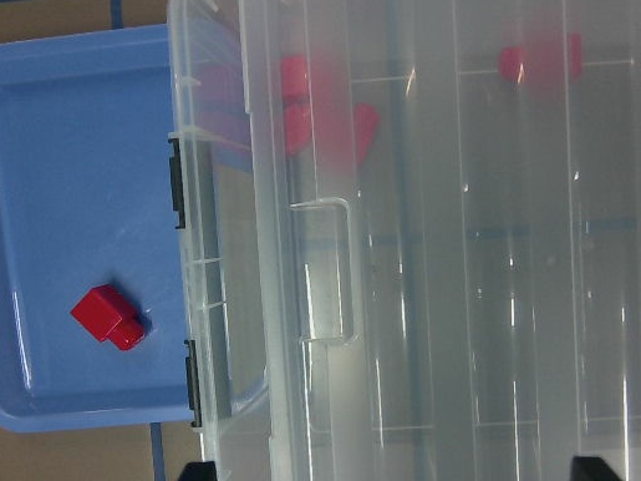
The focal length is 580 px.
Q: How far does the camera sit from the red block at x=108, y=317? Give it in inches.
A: The camera is 19.3 inches from the red block at x=108, y=317.
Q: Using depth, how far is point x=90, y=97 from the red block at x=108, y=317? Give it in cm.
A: I'd say 19.1 centimeters.
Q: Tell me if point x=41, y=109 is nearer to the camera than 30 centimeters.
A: No
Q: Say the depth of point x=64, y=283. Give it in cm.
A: 52.7 centimeters.
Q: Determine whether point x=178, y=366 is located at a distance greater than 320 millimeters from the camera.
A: Yes
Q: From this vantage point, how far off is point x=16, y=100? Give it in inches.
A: Maybe 20.5 inches.
